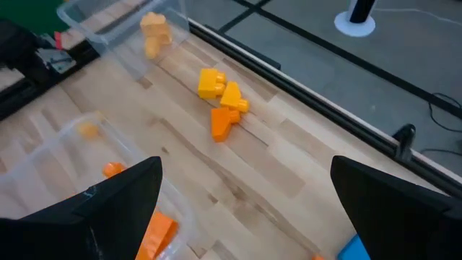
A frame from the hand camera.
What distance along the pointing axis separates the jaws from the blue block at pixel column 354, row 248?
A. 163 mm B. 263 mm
A
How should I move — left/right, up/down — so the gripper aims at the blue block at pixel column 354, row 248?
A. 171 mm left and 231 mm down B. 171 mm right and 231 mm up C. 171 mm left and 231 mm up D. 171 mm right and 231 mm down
D
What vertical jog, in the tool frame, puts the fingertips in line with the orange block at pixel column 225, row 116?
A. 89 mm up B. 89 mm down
B
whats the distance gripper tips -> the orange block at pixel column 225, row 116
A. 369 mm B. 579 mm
A
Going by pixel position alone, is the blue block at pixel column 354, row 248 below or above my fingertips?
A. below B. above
A
